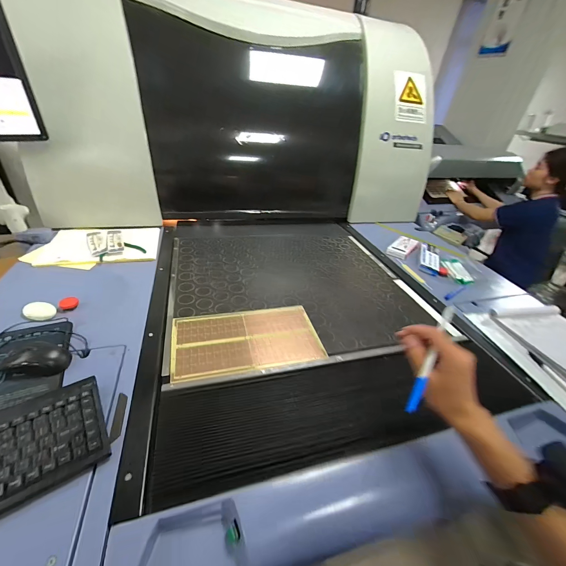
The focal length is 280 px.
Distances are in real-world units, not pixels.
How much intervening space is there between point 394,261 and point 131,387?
0.898 meters

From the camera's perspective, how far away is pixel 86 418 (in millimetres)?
418

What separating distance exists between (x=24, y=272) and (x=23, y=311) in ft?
0.529

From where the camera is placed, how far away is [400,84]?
3.940ft

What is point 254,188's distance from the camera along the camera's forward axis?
85.00 inches

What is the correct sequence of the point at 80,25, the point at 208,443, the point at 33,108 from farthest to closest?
the point at 80,25, the point at 33,108, the point at 208,443

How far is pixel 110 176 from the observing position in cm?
98.2

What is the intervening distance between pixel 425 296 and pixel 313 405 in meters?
0.548

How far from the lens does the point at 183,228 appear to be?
4.628 ft

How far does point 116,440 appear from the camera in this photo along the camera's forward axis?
41.7 cm

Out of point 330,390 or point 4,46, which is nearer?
point 330,390

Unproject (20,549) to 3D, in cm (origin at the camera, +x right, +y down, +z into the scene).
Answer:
(-31.6, 32.1, 33.3)

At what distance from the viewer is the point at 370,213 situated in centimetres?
171.4

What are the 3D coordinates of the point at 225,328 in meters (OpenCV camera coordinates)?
(-0.134, 0.106, 0.639)

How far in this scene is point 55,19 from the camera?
942 mm

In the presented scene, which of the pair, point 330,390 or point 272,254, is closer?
point 330,390

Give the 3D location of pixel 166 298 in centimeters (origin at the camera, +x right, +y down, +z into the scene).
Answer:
(-30.0, 4.1, 71.4)

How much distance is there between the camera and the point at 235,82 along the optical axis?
1.689 metres

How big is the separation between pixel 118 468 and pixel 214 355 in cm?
23.4

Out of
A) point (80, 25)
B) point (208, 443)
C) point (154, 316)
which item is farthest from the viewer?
point (80, 25)

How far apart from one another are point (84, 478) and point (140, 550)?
0.125m

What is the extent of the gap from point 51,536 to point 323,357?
47.0 cm
